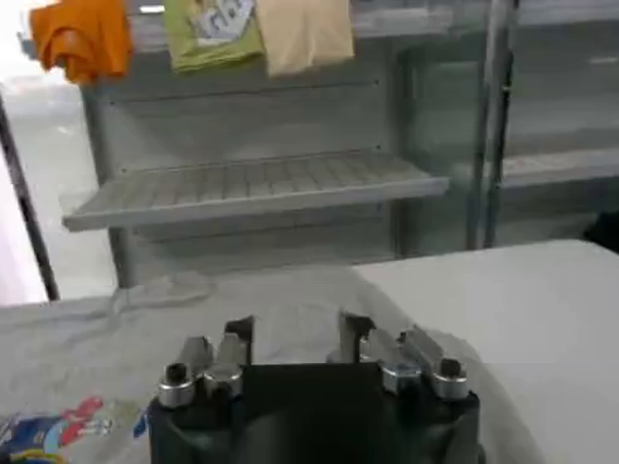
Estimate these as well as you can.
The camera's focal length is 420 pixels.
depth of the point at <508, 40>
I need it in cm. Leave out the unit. 83.7
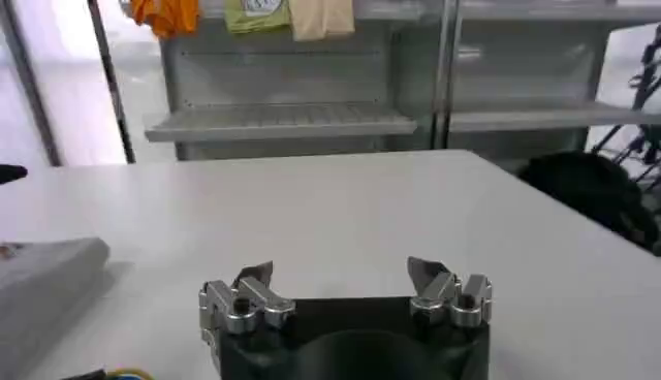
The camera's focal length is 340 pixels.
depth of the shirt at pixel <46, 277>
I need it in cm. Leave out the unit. 26.3
